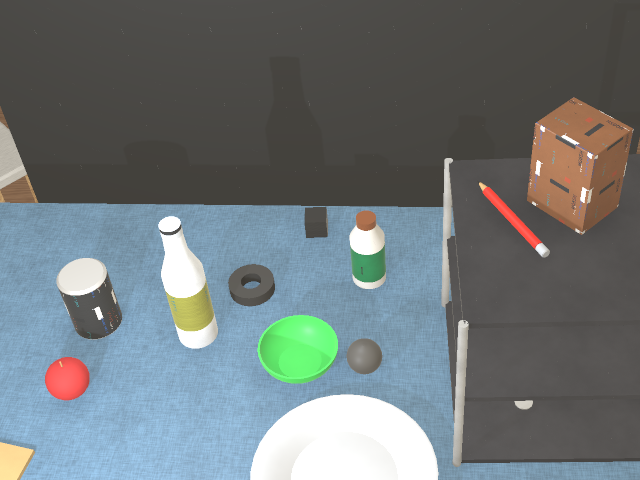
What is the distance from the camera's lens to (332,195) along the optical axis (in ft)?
5.97

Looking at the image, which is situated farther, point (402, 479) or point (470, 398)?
point (402, 479)

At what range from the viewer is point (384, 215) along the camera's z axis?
1.59 metres

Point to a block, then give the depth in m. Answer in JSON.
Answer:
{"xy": [316, 222], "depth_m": 1.538}

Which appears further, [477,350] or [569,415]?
[569,415]

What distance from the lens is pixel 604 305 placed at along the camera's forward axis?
3.441ft

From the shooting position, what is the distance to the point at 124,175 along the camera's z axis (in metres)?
1.83

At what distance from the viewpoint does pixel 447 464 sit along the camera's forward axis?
49.19 inches

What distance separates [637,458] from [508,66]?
67.2 cm

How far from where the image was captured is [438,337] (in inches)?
55.05

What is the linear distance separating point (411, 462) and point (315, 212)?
474 mm

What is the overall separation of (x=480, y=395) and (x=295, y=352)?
1.113 ft

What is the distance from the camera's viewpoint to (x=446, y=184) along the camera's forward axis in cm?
126.1

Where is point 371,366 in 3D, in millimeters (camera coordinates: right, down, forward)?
(72, 177, 1332)

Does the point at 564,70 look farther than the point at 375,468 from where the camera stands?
Yes

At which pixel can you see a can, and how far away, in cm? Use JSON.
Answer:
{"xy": [89, 298], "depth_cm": 137.8}

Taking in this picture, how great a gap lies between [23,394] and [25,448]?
0.329 feet

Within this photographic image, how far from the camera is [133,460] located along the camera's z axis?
129.1cm

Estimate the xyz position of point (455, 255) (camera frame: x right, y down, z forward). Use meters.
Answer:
(0.186, 0.021, 1.309)
